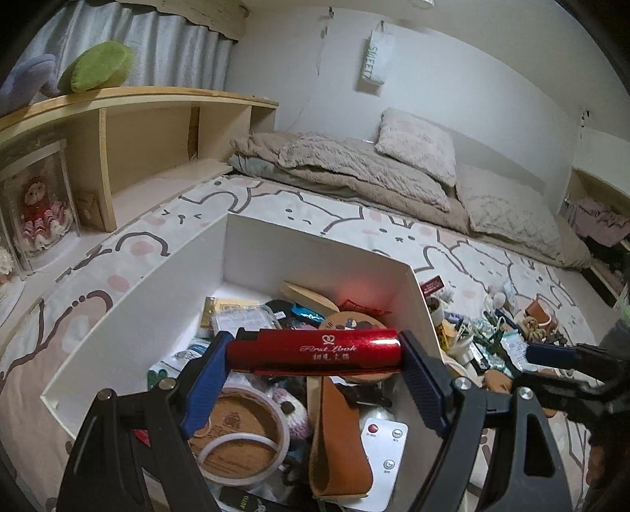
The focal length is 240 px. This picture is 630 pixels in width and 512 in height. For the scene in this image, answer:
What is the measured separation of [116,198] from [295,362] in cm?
70.7

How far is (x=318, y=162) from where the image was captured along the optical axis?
0.781 meters

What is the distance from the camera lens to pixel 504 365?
0.298 metres

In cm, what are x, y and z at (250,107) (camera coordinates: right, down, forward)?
(-25.0, -65.7, 79.5)

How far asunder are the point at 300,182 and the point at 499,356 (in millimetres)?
781

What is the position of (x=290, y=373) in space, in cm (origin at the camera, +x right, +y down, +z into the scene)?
(-1.0, 4.7, 10.3)

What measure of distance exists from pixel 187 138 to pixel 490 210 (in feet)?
4.314

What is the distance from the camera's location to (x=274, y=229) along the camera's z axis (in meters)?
0.314

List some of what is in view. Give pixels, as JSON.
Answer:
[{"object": "red-dressed doll", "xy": [37, 217]}]

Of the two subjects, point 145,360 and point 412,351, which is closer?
point 412,351

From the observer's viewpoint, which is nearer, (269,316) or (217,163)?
(269,316)

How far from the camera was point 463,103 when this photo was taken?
0.856m

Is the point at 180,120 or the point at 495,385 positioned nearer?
the point at 495,385

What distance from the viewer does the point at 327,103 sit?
1.023 metres

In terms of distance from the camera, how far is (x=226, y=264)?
34.8cm

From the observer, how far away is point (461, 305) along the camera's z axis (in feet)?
1.421

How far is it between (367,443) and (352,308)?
199mm

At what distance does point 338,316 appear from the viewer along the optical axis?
11.02 inches
